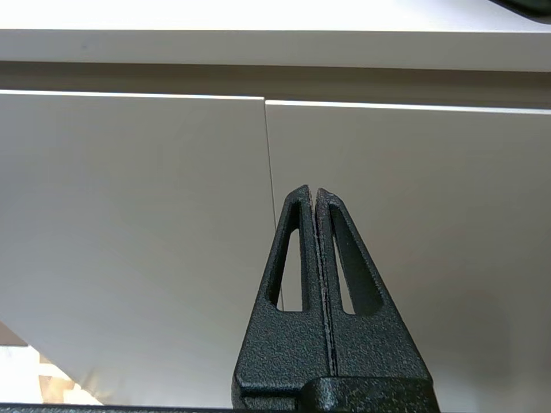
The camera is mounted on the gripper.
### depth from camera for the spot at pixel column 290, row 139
29.9 centimeters

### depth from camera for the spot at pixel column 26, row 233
45.3 centimeters

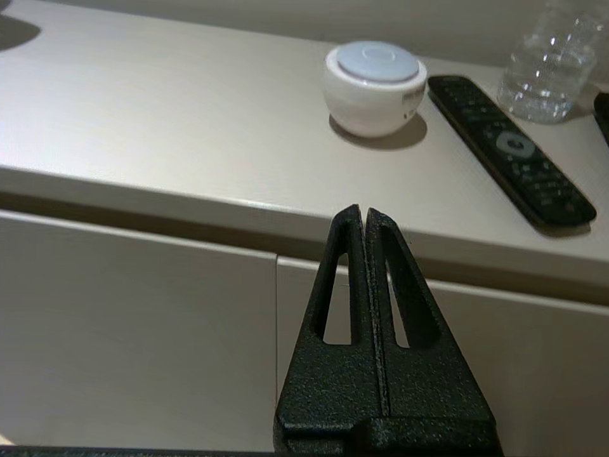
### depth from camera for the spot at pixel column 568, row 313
29.0 centimeters

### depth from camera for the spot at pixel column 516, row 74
37.0 centimeters

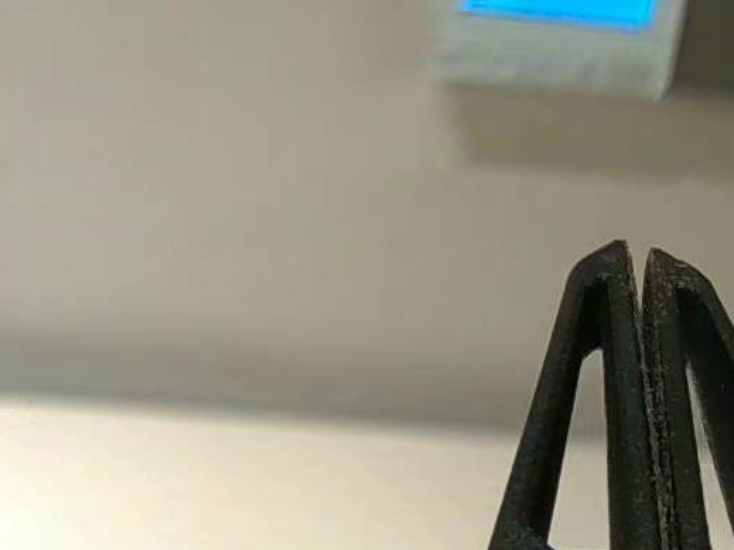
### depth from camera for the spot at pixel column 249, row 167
40.1 centimeters

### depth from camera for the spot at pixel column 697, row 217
37.2 centimeters

